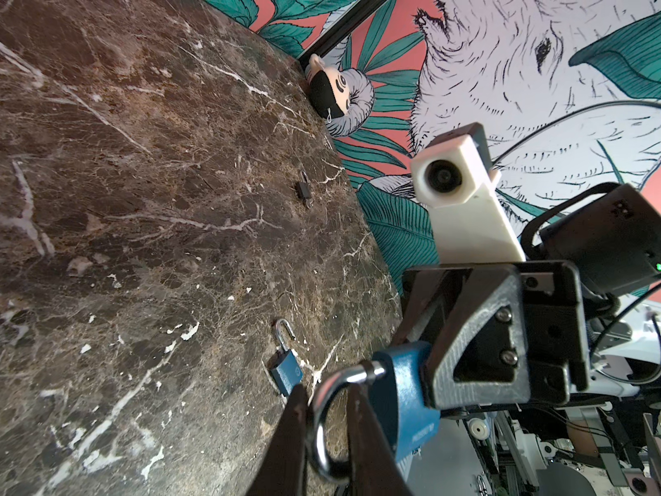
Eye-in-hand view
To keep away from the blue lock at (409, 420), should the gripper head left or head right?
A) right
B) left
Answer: B
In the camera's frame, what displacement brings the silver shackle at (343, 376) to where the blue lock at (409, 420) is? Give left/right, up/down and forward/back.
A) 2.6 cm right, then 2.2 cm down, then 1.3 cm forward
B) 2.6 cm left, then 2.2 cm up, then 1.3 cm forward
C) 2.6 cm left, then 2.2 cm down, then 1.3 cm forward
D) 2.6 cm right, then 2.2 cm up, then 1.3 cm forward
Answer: A
